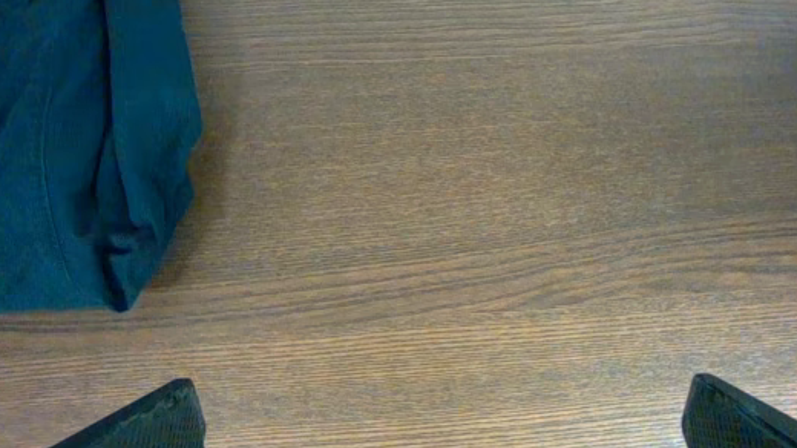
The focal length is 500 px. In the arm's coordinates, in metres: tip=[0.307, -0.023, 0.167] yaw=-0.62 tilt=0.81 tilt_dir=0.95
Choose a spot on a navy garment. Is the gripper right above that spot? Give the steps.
Navy garment: at (80, 114)
Spot straight below the gripper: (444, 409)
Gap right in the image ≈ -0.198 m
Gap up in the image ≈ 0.146 m
Image right, in the arm's axes = (cos(yaw), sin(yaw)) = (cos(-0.62), sin(-0.62)) = (0.814, -0.581)
Image up, in the arm's axes = (-sin(yaw), cos(yaw)) = (0.581, 0.814)
Move = gap right × image right + gap up × image up = -0.198 × (0.814, -0.581) + 0.146 × (0.581, 0.814) = (-0.076, 0.234) m
Target = tip + move = (0.307, -0.023) + (-0.076, 0.234) = (0.231, 0.211) m
Distance to move = √((-0.076)² + 0.234²) = 0.246 m
Lined up (within 0.02 m)? 0.246 ≥ 0.02, so no
